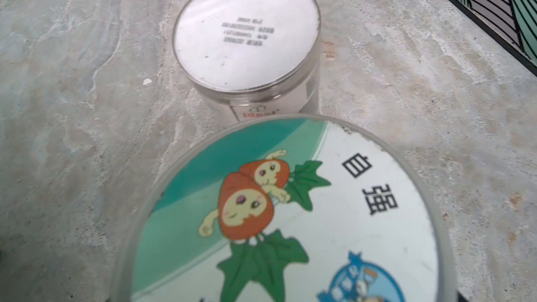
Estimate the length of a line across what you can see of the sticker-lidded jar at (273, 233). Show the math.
Physical size: about 8.1 cm
Edge pixels: (129, 233), (446, 233)
Size in pixels = 446 - 129 = 317 px
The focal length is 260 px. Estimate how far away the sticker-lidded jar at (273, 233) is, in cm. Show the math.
Depth = focal length * physical size / size in pixels = 260 * 8.1 / 317 = 6.6 cm
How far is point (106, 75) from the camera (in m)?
0.276
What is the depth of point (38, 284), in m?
0.191
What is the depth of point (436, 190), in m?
0.202
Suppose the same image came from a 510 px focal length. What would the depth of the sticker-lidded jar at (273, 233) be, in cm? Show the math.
Depth = focal length * physical size / size in pixels = 510 * 8.1 / 317 = 13.0 cm
